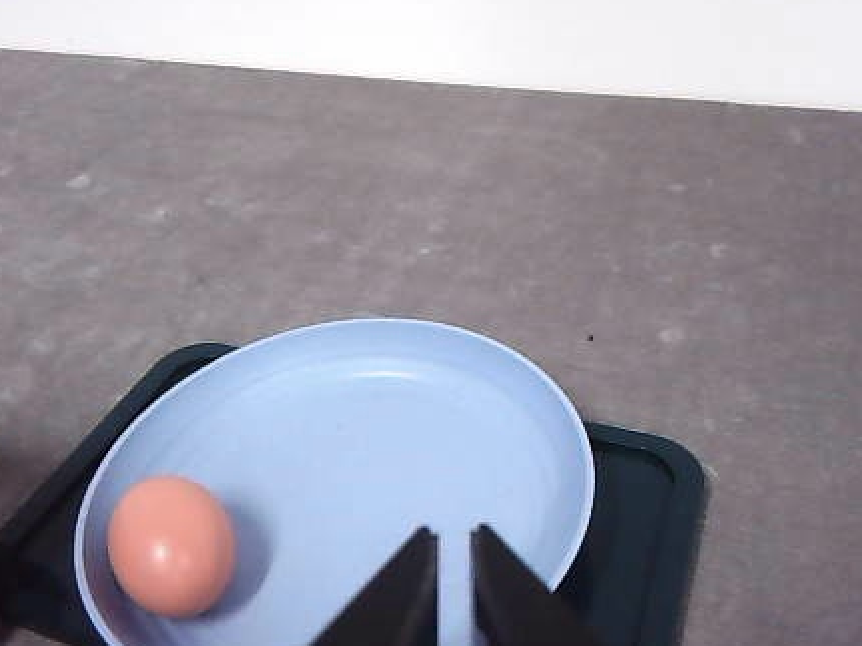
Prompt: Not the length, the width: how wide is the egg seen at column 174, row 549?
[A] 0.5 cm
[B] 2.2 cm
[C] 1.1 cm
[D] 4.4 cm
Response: D

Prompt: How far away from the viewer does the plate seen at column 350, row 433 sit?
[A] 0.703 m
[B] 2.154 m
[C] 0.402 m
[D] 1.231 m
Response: C

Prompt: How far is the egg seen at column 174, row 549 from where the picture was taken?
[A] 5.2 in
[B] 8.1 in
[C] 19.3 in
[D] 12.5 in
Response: D

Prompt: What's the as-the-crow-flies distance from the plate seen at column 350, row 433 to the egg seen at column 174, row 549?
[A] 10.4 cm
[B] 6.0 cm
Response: A

